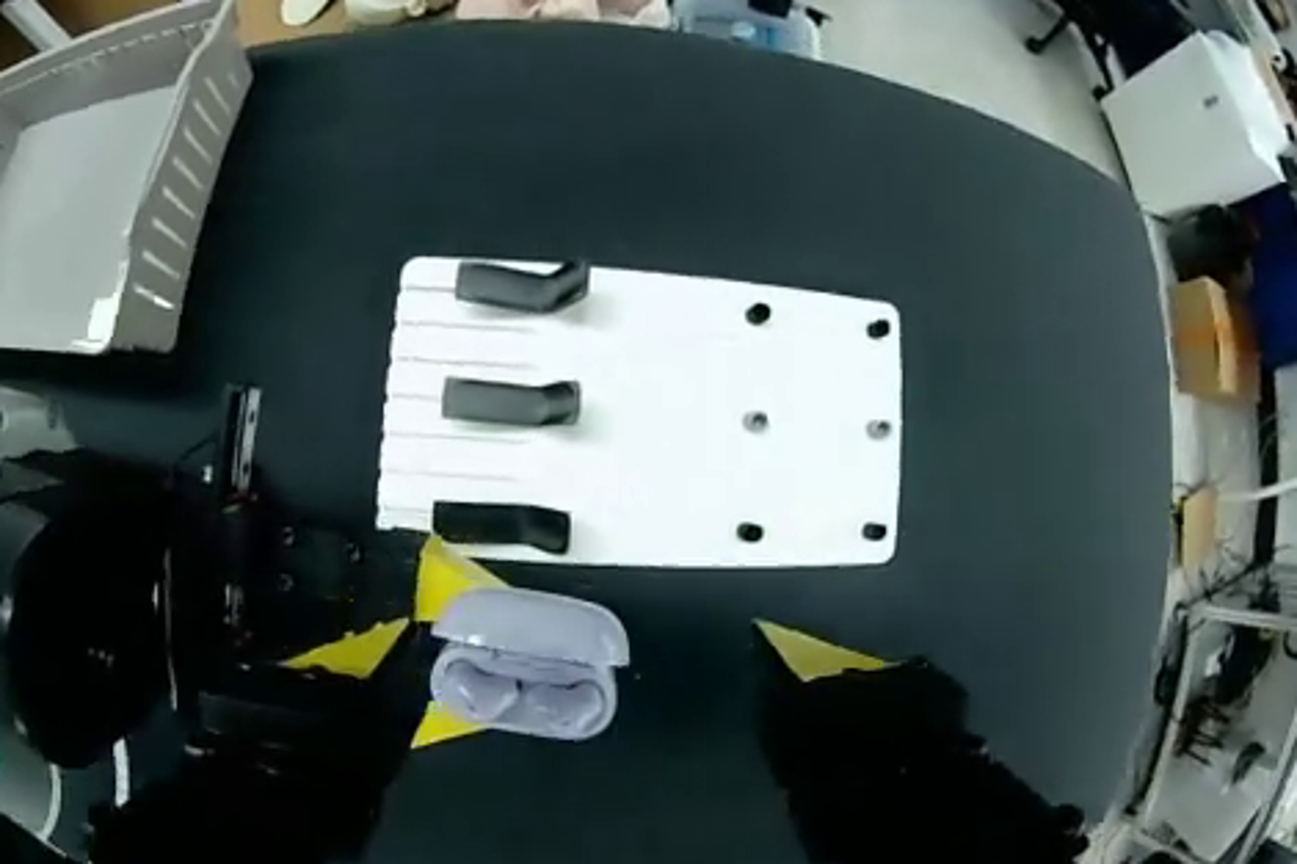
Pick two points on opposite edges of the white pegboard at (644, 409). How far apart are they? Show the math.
Actual span ≈ 16.0 cm
Opposite edges: (634, 565), (653, 273)
Span in the image = √((653 - 634)² + (565 - 273)²) = 293 px
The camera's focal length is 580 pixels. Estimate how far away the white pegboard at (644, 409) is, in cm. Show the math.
Distance = focal length × actual span / span in the image = 580 × 16.0 / 293 = 31.7 cm
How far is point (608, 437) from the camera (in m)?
0.308
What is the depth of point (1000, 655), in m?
0.317
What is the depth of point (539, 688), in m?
0.139
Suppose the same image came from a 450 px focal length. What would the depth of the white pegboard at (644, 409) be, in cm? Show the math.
Distance = focal length × actual span / span in the image = 450 × 16.0 / 293 = 24.6 cm
